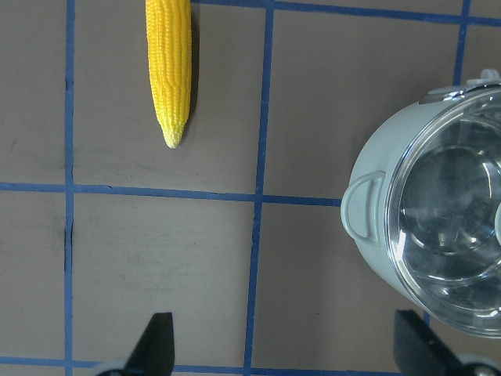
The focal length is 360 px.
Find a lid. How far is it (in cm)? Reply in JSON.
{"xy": [442, 229], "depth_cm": 44.0}
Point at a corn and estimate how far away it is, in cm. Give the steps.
Position in the image: (167, 16)
Endpoints: (149, 74), (190, 73)
Apparent size = sqrt((190 - 149)**2 + (74 - 73)**2) = 41 px
Physical size ~ 4.5 cm
Distance = focal length * physical size / apparent size = 360 * 4.5 / 41 = 39.5 cm
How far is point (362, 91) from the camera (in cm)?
45.2
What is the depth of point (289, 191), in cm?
46.4
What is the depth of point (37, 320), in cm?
47.3
